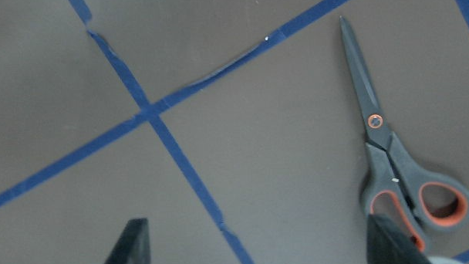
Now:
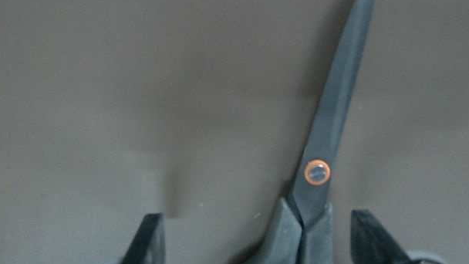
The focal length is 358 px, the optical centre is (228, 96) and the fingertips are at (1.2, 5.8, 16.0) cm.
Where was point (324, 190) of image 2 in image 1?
[384, 127]
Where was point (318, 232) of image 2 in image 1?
[394, 149]
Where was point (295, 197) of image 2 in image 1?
[372, 138]
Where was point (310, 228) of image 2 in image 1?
[389, 149]
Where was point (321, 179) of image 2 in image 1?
[379, 123]
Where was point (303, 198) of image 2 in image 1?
[376, 137]
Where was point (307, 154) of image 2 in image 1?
[364, 115]
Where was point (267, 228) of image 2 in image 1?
[368, 161]
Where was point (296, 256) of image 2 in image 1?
[391, 166]
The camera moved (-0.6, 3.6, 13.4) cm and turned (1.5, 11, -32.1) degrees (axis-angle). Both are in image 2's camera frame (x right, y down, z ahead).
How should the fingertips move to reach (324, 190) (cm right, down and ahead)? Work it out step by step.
Same point in image 1: (384, 127)
Lens distortion: small
Without the rotation = (384, 127) rotated by (-1.5, -11, 32.1) degrees = (272, 190)
Disparity in x = 272 − 324 = -52 px
Pixels from centre = 272 − 228 = 44 px
Depth = (focal length × move right − pixels from centre × move ahead) ÷ disparity = (358 × (-0.6) − 44 × 13.4) ÷ (-52) = (-214.8 − 589.6) ÷ (-52) = -804.4 ÷ (-52) = 15.5 cm
Right of the camera = (x − centre x) × depth ÷ focal length = (324 − 228) × 15.5 ÷ 358 = 4.2 cm
Down from the camera = (y − centre y) × depth ÷ focal length = (190 − 96) × 15.5 ÷ 358 = 4.1 cm
From the fingertips = (right, down, depth) − fingertips = (4.2, 4.1, 15.5) − (1.2, 5.8, 16.0) = (3.0, -1.7, -0.5) cm
Between the fingers? maybe
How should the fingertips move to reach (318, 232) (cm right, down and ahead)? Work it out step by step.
Same point in image 1: (394, 149)
Lens distortion: small
Without the rotation = (394, 149) rotated by (-1.5, -11, 32.1) degrees = (268, 213)
Disparity in x = 268 − 318 = -50 px
Pixels from centre = 268 − 228 = 40 px
Depth = (focal length × move right − pixels from centre × move ahead) ÷ disparity = (358 × (-0.6) − 40 × 13.4) ÷ (-50) = (-214.8 − 536) ÷ (-50) = -750.8 ÷ (-50) = 15.0 cm
Right of the camera = (x − centre x) × depth ÷ focal length = (318 − 228) × 15.0 ÷ 358 = 3.8 cm
Down from the camera = (y − centre y) × depth ÷ focal length = (232 − 96) × 15.0 ÷ 358 = 5.7 cm
From the fingertips = (right, down, depth) − fingertips = (3.8, 5.7, 15.0) − (1.2, 5.8, 16.0) = (2.6, -0.1, -1.0) cm
Between the fingers? maybe
